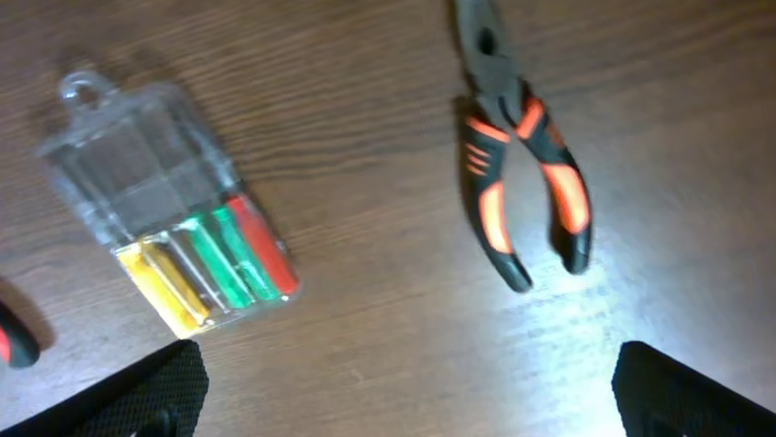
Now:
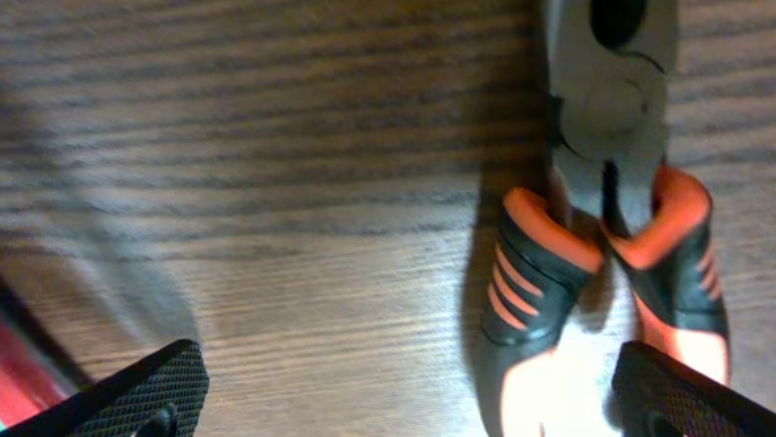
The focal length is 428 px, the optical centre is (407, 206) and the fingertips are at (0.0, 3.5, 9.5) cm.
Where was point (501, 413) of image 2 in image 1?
[485, 225]
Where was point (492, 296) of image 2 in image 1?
[470, 167]
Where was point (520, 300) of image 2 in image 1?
[479, 160]
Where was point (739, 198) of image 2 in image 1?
[574, 110]
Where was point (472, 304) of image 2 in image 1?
[465, 181]
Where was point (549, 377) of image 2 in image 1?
[503, 200]
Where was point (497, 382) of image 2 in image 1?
[479, 206]
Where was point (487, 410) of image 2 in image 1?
[479, 231]
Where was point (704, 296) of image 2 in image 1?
[556, 147]
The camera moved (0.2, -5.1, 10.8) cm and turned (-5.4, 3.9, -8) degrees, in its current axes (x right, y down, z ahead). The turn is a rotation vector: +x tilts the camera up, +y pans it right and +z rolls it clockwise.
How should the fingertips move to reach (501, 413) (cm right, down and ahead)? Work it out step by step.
Match in image 1: (485, 225)
Lens distortion: small
Without the rotation = (485, 225) rotated by (5.4, -3.9, 8) degrees = (455, 193)
Parallax in y = 193 - 413 = -220 px
Pixels from centre = 193 - 206 = -13 px
Depth = (focal length * move down - pixels from centre * move ahead) / parallax = (428 * (-5.1) - (-13) * 10.8) / (-220) = (-2182.8 - (-140.4)) / (-220) = -2042.4 / (-220) = 9.3 cm
Right of the camera = (x - centre x) * depth / focal length = (501 - 407) * 9.3 / 428 = 2.0 cm
Down from the camera = (y - centre y) * depth / focal length = (413 - 206) * 9.3 / 428 = 4.5 cm
Offset = (right, down, depth) - fingertips = (2.0, 4.5, 9.3) - (0.0, 3.5, 9.5) = (2.0, 1.0, -0.2) cm
Is that point where the fingertips would close? maybe
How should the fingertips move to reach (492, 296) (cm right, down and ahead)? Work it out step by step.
Match in image 1: (470, 167)
Lens distortion: small
Without the rotation = (470, 167) rotated by (5.4, -3.9, 8) degrees = (449, 134)
Parallax in y = 134 - 296 = -162 px
Pixels from centre = 134 - 206 = -72 px
Depth = (focal length * move down - pixels from centre * move ahead) / parallax = (428 * (-5.1) - (-72) * 10.8) / (-162) = (-2182.8 - (-777.6)) / (-162) = -1405.2 / (-162) = 8.7 cm
Right of the camera = (x - centre x) * depth / focal length = (492 - 407) * 8.7 / 428 = 1.7 cm
Down from the camera = (y - centre y) * depth / focal length = (296 - 206) * 8.7 / 428 = 1.8 cm
Offset = (right, down, depth) - fingertips = (1.7, 1.8, 8.7) - (0.0, 3.5, 9.5) = (1.7, -1.7, -0.8) cm
Is that point where the fingertips would close? no
